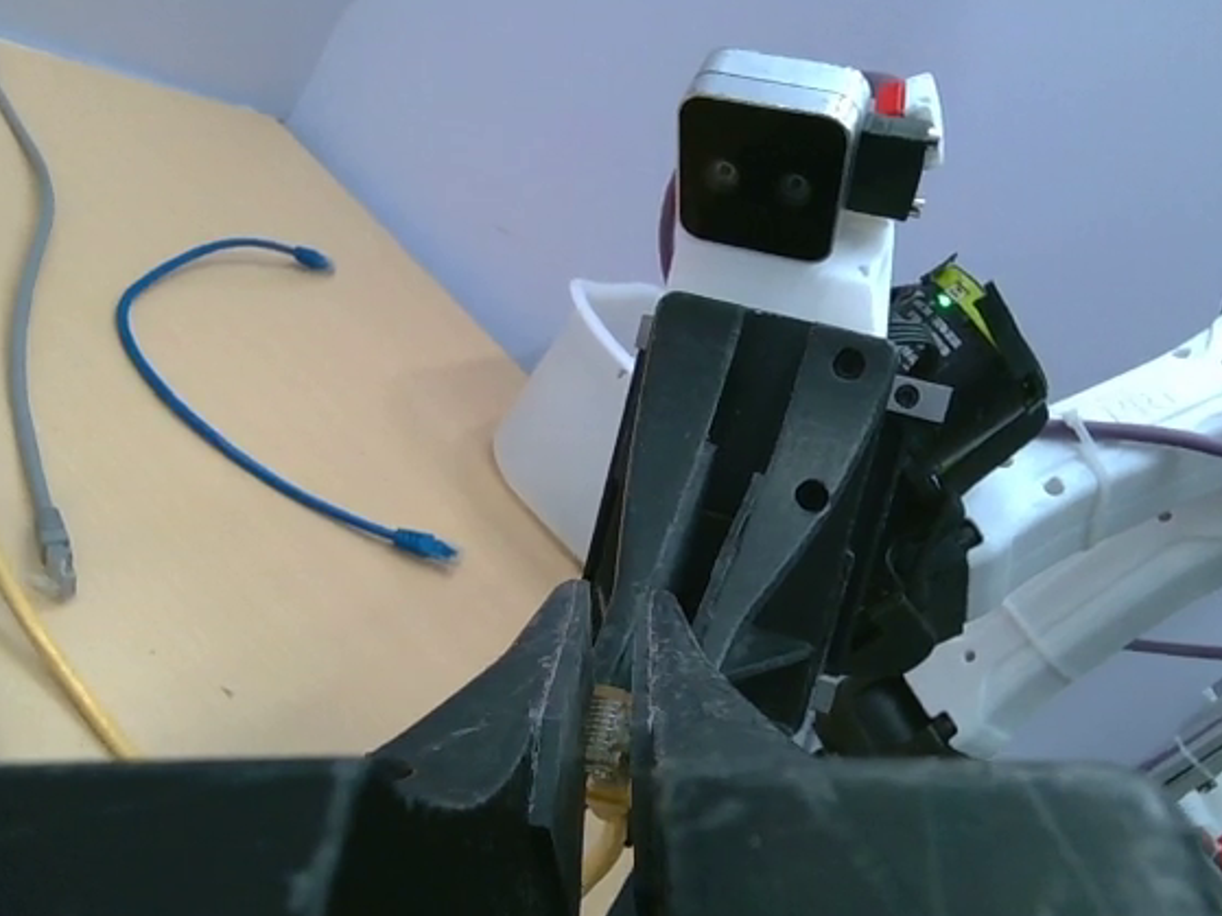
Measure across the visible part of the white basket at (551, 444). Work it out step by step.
Real span ~ 17.9 cm
Opposite edges: (535, 513), (601, 284)
Apparent span = sqrt((601 - 535)**2 + (513 - 284)**2) = 238 px
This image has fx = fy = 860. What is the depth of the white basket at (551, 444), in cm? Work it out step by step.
Depth = focal length * real span / apparent span = 860 * 17.9 / 238 = 64.7 cm
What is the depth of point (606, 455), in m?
0.588
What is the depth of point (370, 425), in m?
0.572
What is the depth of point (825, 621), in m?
0.201
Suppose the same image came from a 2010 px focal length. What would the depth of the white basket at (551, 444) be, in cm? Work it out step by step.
Depth = focal length * real span / apparent span = 2010 * 17.9 / 238 = 151.2 cm
